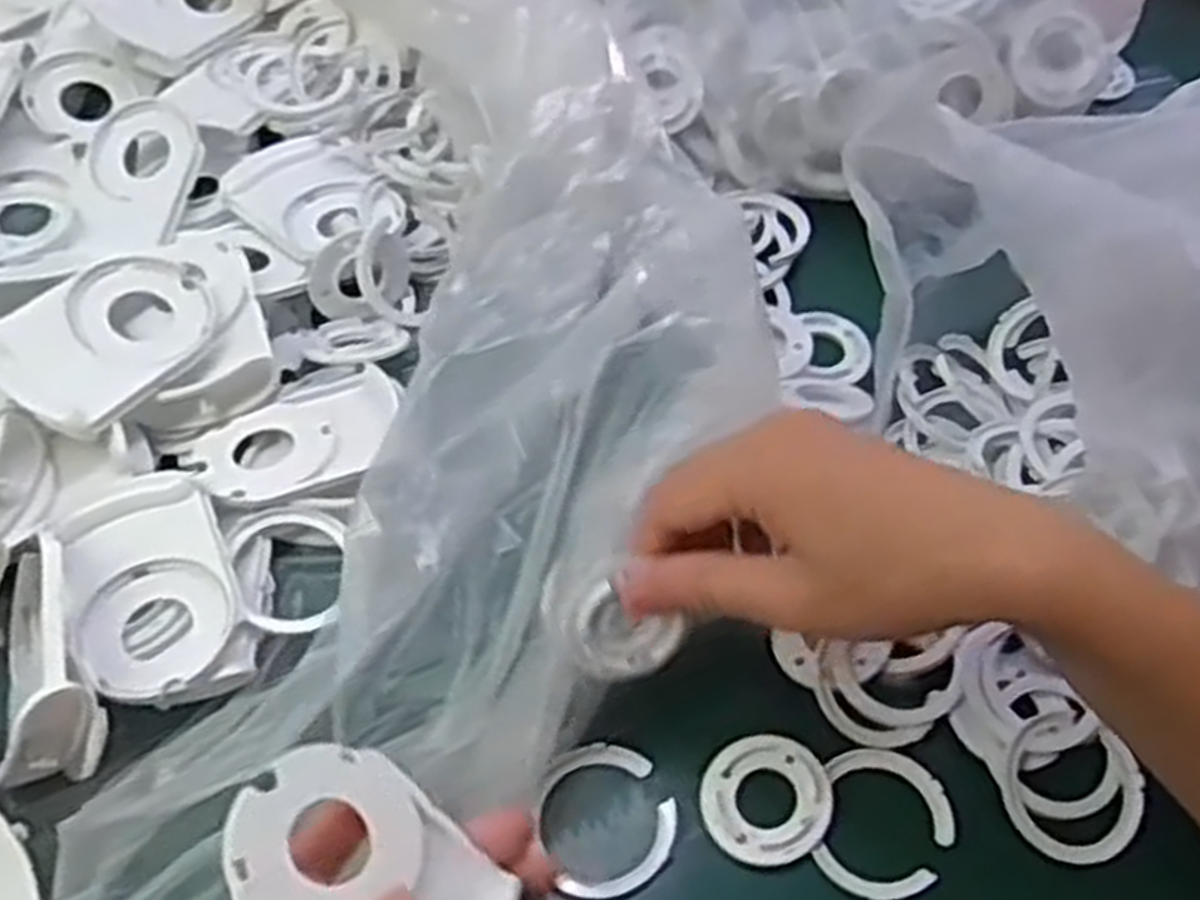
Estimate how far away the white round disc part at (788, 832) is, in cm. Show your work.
Opposite edges: (698, 800), (833, 800)
True size: about 4.6 cm
Apparent size = 833 - 698 = 135 px
Focal length: about 1170 px
Distance = focal length * true size / apparent size = 1170 * 4.6 / 135 = 39.9 cm
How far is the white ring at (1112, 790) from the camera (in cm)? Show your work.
Opposite edges: (993, 777), (1144, 777)
True size: about 5.2 cm
Apparent size = 1144 - 993 = 151 px
Distance = focal length * true size / apparent size = 1170 * 5.2 / 151 = 40.3 cm
